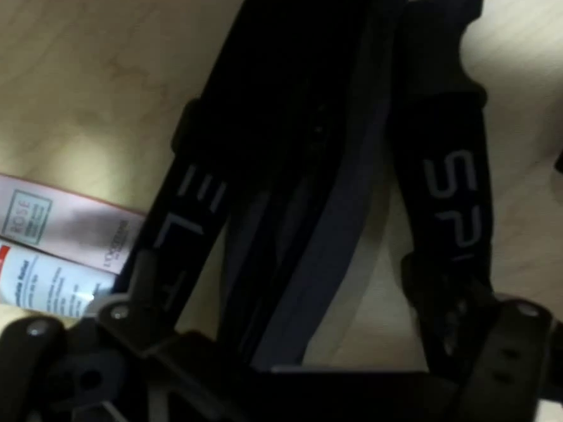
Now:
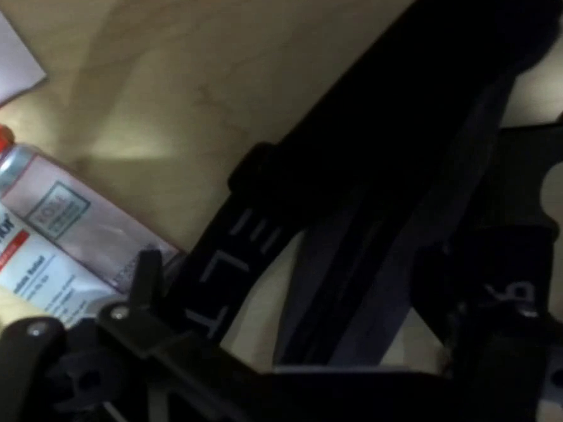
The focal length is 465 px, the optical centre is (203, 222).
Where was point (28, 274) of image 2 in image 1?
[20, 279]
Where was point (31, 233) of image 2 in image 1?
[11, 246]
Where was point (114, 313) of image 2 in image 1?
on the gripper
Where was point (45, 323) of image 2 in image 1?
on the gripper
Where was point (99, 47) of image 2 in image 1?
[9, 60]
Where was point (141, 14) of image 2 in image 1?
[32, 16]
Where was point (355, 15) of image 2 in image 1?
out of view
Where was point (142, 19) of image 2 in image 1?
[34, 21]
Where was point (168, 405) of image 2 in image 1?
on the gripper
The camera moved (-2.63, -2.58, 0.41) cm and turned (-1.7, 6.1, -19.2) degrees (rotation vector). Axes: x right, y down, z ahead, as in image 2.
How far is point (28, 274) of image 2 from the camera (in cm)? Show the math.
Match in image 1: (20, 279)
Lens distortion: small
With the camera's turn undone = (20, 279) rotated by (1.7, -6.1, 19.2) degrees = (-46, 193)
Shift in y = 193 - 274 = -81 px
Pixels from centre = 193 - 222 = -29 px
Depth = (focal length * move down - pixels from centre * move ahead) / shift = (465 * (-2.58) - (-29) * 0.41) / (-81) = (-1199.7 - (-11.89)) / (-81) = -1187.81 / (-81) = 14.7 cm
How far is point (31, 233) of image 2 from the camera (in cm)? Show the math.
Match in image 1: (11, 246)
Lens distortion: small
With the camera's turn undone = (11, 246) rotated by (1.7, -6.1, 19.2) degrees = (-44, 157)
Shift in y = 157 - 233 = -76 px
Pixels from centre = 157 - 222 = -65 px
Depth = (focal length * move down - pixels from centre * move ahead) / shift = (465 * (-2.58) - (-65) * 0.41) / (-76) = (-1199.7 - (-26.65)) / (-76) = -1173.05 / (-76) = 15.4 cm
